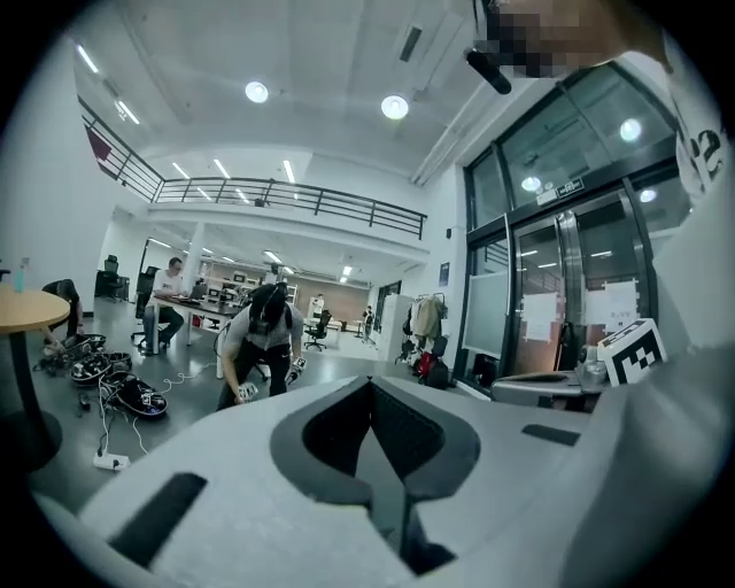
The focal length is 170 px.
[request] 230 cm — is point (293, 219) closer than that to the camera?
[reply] no
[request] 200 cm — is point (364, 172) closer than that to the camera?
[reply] no
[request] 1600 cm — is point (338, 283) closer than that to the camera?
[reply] yes
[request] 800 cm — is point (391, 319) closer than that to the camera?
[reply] yes
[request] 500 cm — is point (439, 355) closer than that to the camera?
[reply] yes
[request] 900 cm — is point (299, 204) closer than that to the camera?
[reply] yes
